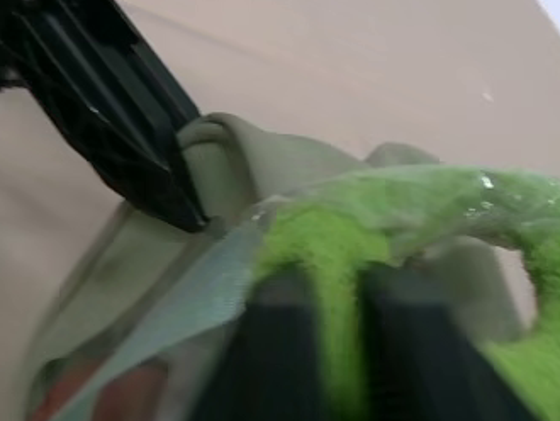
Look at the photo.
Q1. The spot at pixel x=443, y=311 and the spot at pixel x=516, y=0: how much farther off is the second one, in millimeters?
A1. 710 mm

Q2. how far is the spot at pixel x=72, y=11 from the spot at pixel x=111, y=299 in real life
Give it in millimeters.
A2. 78 mm

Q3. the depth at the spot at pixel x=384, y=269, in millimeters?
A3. 95 mm

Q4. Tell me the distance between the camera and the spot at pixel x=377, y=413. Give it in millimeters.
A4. 80 mm

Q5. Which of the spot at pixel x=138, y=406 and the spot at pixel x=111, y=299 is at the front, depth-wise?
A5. the spot at pixel x=138, y=406

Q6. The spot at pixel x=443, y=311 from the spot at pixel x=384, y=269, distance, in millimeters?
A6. 15 mm

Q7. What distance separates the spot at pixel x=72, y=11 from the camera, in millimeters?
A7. 177 mm

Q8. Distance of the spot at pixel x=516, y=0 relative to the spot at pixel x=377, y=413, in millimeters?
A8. 808 mm

